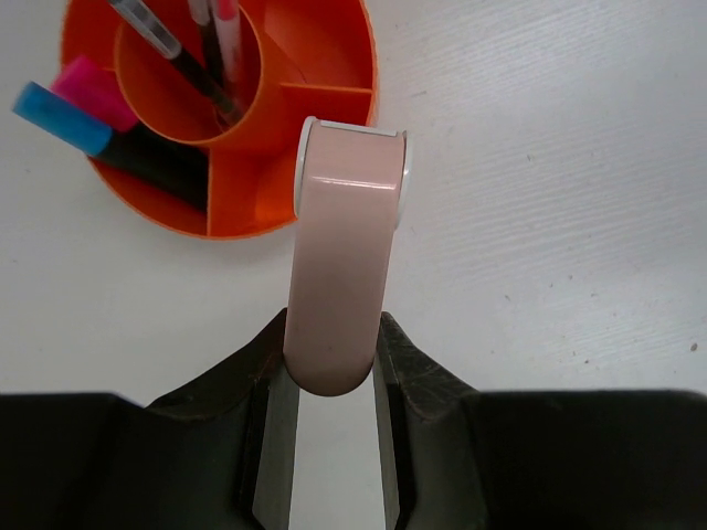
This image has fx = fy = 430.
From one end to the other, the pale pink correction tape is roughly 7 centimeters.
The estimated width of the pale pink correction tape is 2 centimeters.
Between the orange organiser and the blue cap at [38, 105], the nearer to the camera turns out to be the blue cap.
